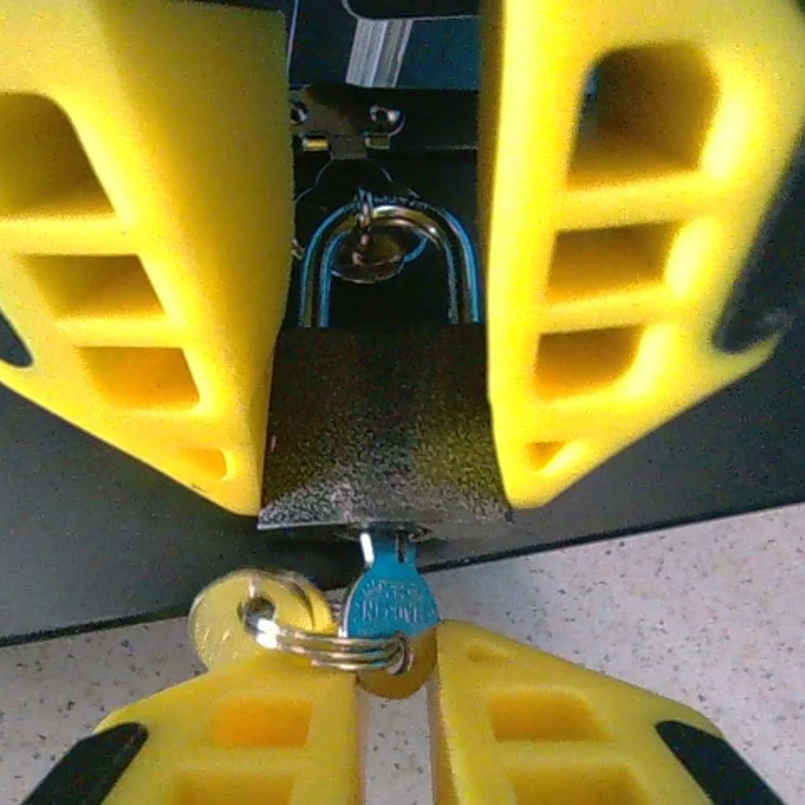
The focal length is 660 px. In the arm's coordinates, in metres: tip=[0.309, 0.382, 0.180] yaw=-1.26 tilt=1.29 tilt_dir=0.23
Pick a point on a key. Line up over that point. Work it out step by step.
Key: at (388, 606)
Going straight down, the gripper lands at: (396, 653)
Gap right in the image ≈ -0.006 m
Gap up in the image ≈ -0.001 m
Image right, in the arm's axes = (cos(yaw), sin(yaw)) = (cos(-1.26), sin(-1.26)) = (0.306, -0.952)
Image up, in the arm's axes = (-sin(yaw), cos(yaw)) = (0.952, 0.306)
Move = gap right · image right + gap up · image up = -0.006 · (0.306, -0.952) + (-0.001) · (0.952, 0.306) = (-0.003, 0.005) m
Target = tip + move = (0.309, 0.382) + (-0.003, 0.005) = (0.306, 0.387) m
Length of the move = √((-0.003)² + 0.005²) = 0.006 m
Already lined up (within 0.02 m)? 0.006 < 0.02, so yes
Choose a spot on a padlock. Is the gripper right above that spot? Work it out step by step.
Padlock: at (376, 421)
Going straight down, the gripper lands at: (396, 653)
Gap right in the image ≈ -0.011 m
Gap up in the image ≈ 0.014 m
Image right, in the arm's axes = (cos(yaw), sin(yaw)) = (cos(-1.26), sin(-1.26)) = (0.306, -0.952)
Image up, in the arm's axes = (-sin(yaw), cos(yaw)) = (0.952, 0.306)
Move = gap right · image right + gap up · image up = -0.011 · (0.306, -0.952) + 0.014 · (0.952, 0.306) = (0.010, 0.015) m
Target = tip + move = (0.309, 0.382) + (0.010, 0.015) = (0.319, 0.397) m
Length of the move = √(0.010² + 0.015²) = 0.018 m
Lined up (within 0.02 m)? 0.018 < 0.02, so yes
